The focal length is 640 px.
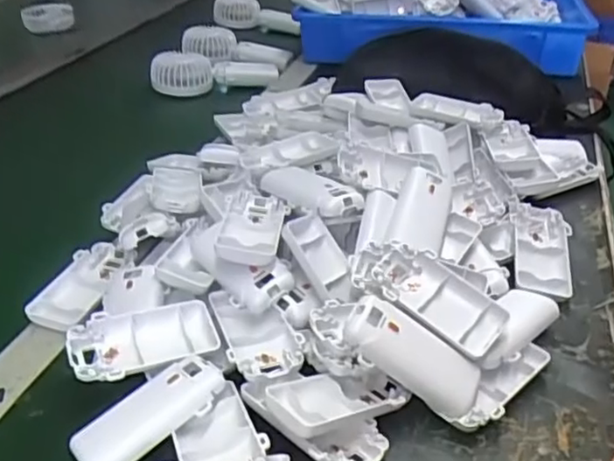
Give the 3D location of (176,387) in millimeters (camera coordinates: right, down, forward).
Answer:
(-81, 97, 398)

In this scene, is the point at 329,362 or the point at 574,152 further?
the point at 574,152

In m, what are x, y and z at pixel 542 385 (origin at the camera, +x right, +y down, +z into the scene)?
(0.159, 0.104, 0.427)

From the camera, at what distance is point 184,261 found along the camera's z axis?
511mm

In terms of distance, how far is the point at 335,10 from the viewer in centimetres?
101.4

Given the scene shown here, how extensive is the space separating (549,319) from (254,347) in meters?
0.22

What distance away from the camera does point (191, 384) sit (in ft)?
1.29

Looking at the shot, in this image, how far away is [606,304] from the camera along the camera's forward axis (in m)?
0.50

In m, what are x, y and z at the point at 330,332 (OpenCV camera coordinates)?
(0.015, 0.068, 0.427)

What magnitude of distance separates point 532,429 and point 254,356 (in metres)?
0.19

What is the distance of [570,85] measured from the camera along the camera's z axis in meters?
0.94

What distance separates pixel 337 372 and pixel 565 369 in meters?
0.16

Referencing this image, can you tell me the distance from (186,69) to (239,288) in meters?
0.58

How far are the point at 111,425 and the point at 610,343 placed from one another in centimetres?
35.0

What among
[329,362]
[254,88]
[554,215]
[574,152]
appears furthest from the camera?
[254,88]

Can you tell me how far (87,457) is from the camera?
0.38 meters

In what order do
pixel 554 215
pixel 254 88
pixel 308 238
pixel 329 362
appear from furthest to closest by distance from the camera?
pixel 254 88, pixel 554 215, pixel 308 238, pixel 329 362

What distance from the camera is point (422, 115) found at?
0.68 metres

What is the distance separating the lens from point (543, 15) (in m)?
1.00

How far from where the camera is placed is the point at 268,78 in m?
1.01

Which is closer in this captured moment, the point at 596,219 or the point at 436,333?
the point at 436,333

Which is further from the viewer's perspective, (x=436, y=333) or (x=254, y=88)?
(x=254, y=88)

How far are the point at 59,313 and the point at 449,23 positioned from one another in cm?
68.8
